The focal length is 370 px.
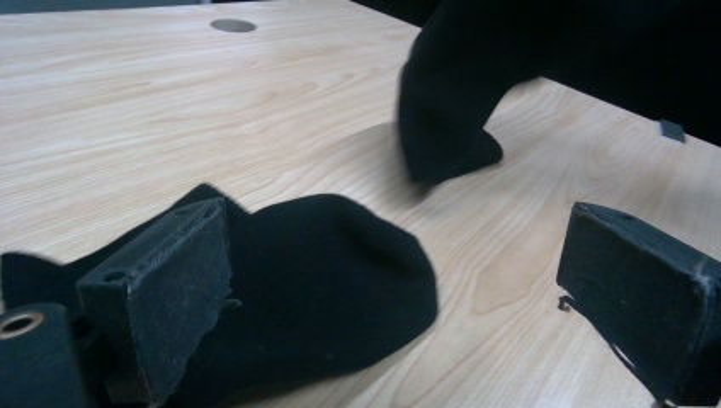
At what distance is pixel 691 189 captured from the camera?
28.9 centimetres

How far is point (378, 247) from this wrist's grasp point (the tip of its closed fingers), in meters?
0.06

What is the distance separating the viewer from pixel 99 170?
201 mm

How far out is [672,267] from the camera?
6.3 cm

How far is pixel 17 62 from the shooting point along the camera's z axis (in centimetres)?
27.9

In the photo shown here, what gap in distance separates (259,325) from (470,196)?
6.08 inches

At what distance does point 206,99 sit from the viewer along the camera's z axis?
0.915ft

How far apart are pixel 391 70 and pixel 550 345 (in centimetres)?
30.7

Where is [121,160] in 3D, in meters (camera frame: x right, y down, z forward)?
(-0.137, -0.025, 0.210)

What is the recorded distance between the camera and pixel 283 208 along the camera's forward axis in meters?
0.17

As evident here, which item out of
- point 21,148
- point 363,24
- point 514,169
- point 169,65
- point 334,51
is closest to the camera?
point 21,148

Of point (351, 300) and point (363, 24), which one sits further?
point (363, 24)

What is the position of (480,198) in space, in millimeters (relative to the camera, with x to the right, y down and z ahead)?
(76, -4, 235)

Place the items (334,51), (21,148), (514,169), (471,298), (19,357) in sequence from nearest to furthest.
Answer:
(19,357)
(471,298)
(21,148)
(514,169)
(334,51)

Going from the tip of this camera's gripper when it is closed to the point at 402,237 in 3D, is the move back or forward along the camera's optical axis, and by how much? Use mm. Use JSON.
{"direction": "forward", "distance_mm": 59}

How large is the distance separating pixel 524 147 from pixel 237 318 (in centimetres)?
25.9

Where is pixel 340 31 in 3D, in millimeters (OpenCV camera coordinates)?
(-25, -219, 466)

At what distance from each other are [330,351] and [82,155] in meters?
0.18

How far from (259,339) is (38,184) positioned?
0.493 ft

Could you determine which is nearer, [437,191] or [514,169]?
[437,191]

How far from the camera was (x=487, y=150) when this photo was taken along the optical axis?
0.906ft

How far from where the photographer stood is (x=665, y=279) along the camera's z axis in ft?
0.21

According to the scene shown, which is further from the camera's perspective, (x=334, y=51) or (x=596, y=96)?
(x=596, y=96)

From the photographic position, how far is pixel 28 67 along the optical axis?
0.28 metres

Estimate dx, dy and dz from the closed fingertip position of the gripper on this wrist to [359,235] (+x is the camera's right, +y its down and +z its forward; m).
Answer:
(-0.010, 0.007, 0.059)

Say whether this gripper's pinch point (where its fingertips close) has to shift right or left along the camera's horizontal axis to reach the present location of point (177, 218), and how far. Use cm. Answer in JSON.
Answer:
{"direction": "left", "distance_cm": 5.1}

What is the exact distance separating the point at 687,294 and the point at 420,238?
139 millimetres
